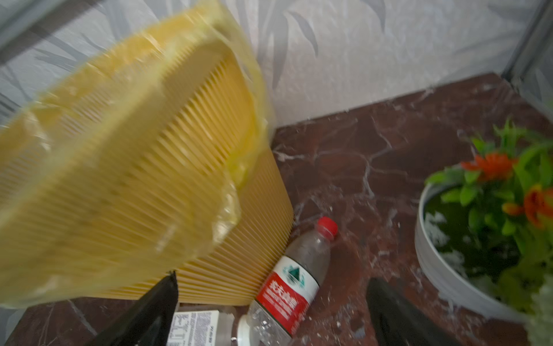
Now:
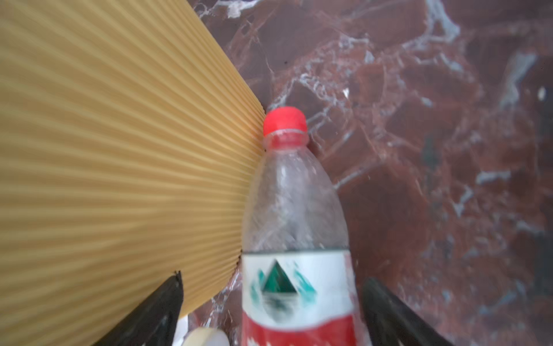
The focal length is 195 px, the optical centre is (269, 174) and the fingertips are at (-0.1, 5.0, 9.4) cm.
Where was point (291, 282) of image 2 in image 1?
[299, 276]
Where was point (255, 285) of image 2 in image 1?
[286, 268]
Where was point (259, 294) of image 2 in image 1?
[286, 272]
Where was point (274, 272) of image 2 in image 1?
[296, 269]
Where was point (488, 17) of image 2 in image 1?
[383, 192]
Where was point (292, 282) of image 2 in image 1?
[299, 276]
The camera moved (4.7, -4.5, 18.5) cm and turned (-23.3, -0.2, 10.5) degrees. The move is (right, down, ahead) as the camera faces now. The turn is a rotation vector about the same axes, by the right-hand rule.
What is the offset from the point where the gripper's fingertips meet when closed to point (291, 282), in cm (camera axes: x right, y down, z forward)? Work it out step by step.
Same point in image 1: (299, 276)
Lens distortion: small, but non-square pixels can throw off triangulation
Estimated depth: about 8.6 cm
Right of the camera: about 1.0 cm
Down from the camera: about 4.5 cm
Offset = (right, down, depth) - fingertips = (1.0, 4.5, 8.6) - (-0.1, 5.0, 9.4) = (1.1, -0.5, -0.8) cm
Between the fingers? yes
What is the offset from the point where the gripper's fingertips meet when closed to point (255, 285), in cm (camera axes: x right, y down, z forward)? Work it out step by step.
Same point in image 1: (286, 268)
Lens distortion: small, but non-square pixels can throw off triangulation
Estimated depth: about 9.2 cm
Right of the camera: about -0.7 cm
Down from the camera: about 4.9 cm
Offset = (right, down, depth) - fingertips = (-0.7, 4.9, 9.2) - (-0.1, 5.0, 9.4) = (-0.6, -0.1, -0.2) cm
Between the fingers? yes
